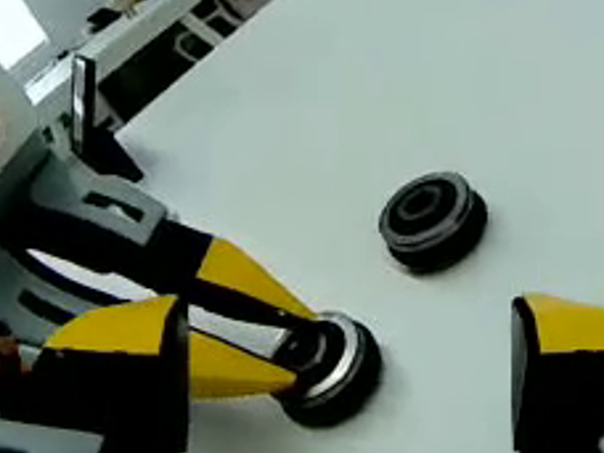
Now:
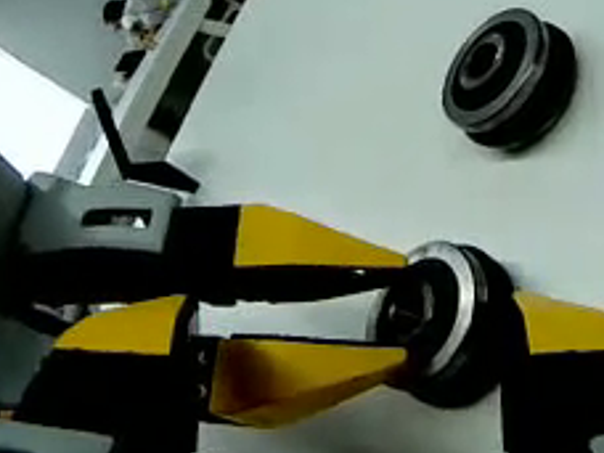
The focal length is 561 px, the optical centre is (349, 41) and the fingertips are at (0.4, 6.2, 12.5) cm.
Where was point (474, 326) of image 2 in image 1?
[346, 377]
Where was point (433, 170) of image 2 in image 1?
[354, 261]
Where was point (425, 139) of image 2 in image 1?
[355, 236]
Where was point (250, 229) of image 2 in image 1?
[215, 255]
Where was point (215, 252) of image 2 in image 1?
[185, 263]
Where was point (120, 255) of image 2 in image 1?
[108, 235]
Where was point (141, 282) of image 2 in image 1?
[119, 261]
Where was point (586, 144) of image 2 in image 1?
[472, 288]
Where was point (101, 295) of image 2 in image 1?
[86, 261]
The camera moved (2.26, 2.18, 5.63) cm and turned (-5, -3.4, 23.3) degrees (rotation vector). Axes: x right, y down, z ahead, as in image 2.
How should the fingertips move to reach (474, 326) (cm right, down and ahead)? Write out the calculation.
Same point in image 1: (346, 377)
Lens distortion: too large to triangulate
Depth by eye ≈ 11.5 cm
Right of the camera ≈ 2.9 cm
Down from the camera ≈ 6.6 cm
Offset = (right, down, depth) - fingertips = (2.9, 6.6, 11.5) - (0.4, 6.2, 12.5) = (2.5, 0.4, -1.0) cm
Is that point where the fingertips would close? maybe
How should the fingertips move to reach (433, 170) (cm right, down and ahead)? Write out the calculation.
Same point in image 1: (354, 261)
Lens distortion: too large to triangulate
Depth by eye ≈ 19.5 cm
Right of the camera = (x - centre x) × depth / focal length = (433 - 349) × 19.5 / 561 = 2.9 cm
Down from the camera = (y - centre y) × depth / focal length = (170 - 41) × 19.5 / 561 = 4.5 cm
Offset = (right, down, depth) - fingertips = (2.9, 4.5, 19.5) - (0.4, 6.2, 12.5) = (2.5, -1.7, 7.0) cm
Is that point where the fingertips would close? no
